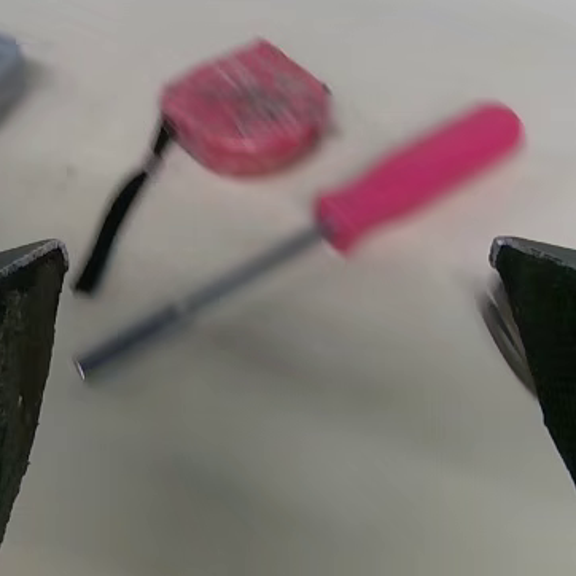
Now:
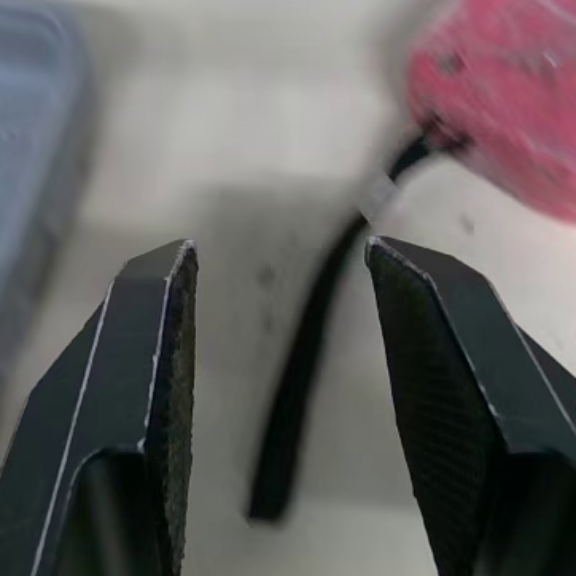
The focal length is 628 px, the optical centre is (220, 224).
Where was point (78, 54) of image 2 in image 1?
[12, 62]
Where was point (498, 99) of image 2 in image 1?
[188, 107]
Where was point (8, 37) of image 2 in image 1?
out of view
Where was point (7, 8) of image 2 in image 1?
out of view
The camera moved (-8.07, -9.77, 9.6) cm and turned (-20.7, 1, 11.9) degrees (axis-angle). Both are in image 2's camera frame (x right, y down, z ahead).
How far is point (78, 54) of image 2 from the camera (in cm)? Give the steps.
Match in image 1: (12, 62)
Lens distortion: small
Without the rotation = (12, 62) rotated by (20.7, -1, -11.9) degrees = (-97, -158)
Disparity in y = -158 - 54 = -212 px
Pixels from centre = -158 - 224 = -382 px
Depth = (focal length * move down - pixels from centre * move ahead) / disparity = (628 * (-9.77) - (-382) * 9.6) / (-212) = (-6135.56 - (-3667.2)) / (-212) = -2468.36 / (-212) = 11.6 cm
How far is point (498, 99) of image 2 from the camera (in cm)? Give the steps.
Match in image 1: (188, 107)
Lens distortion: small
Without the rotation = (188, 107) rotated by (20.7, -1, -11.9) degrees = (118, -143)
Disparity in x = 118 - 498 = -380 px
Pixels from centre = 118 - 220 = -102 px
Depth = (focal length * move right - pixels from centre * move ahead) / disparity = (628 * (-8.07) - (-102) * 9.6) / (-380) = (-5067.96 - (-979.2)) / (-380) = -4088.76 / (-380) = 10.8 cm
